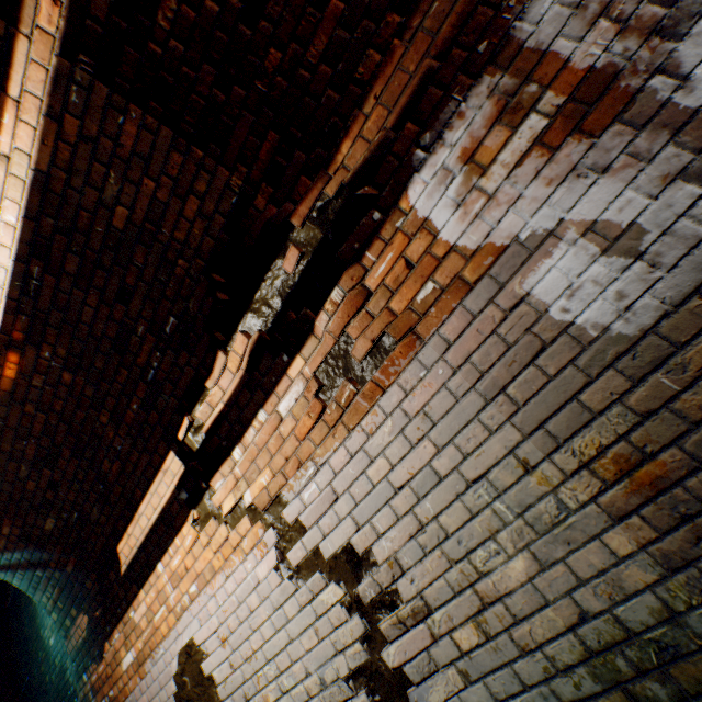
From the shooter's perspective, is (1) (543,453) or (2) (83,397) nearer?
(1) (543,453)

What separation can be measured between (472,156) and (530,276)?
0.57m

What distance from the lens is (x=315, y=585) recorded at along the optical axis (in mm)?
1957

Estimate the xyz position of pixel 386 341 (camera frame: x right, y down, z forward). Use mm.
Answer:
(172, -45, 1697)

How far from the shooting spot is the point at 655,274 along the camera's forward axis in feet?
3.74

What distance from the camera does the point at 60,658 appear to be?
4.54 metres

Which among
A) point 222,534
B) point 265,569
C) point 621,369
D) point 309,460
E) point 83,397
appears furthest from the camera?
point 83,397

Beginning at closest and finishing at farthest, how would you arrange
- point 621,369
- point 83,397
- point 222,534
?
point 621,369 < point 222,534 < point 83,397

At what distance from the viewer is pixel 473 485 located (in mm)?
1474

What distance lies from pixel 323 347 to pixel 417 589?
1.23 metres

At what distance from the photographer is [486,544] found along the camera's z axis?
1.44m

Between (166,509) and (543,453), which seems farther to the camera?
(166,509)

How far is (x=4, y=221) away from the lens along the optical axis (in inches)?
85.4

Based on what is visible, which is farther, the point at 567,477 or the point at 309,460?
the point at 309,460

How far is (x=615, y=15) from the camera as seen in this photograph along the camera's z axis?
1191mm

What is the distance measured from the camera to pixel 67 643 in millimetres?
4039

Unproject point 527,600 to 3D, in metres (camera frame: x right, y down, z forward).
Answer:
(0.68, 0.96, 1.35)

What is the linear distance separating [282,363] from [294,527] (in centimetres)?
96

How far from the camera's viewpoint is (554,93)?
130cm

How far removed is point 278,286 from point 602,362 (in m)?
1.59

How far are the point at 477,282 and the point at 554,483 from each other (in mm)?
824

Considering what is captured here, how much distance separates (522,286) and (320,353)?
3.39 ft

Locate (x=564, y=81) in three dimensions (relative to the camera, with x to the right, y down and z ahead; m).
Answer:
(0.78, -0.98, 1.28)
